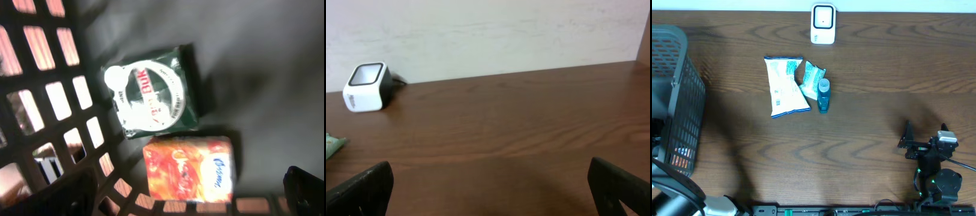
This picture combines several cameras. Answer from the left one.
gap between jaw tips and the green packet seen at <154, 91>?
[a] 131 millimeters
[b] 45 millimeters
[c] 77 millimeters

c

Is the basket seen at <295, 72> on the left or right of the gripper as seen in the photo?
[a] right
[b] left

a

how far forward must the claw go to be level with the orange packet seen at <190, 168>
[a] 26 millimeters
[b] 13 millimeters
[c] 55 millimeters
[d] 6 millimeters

c

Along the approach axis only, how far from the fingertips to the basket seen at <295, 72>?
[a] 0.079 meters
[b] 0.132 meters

a

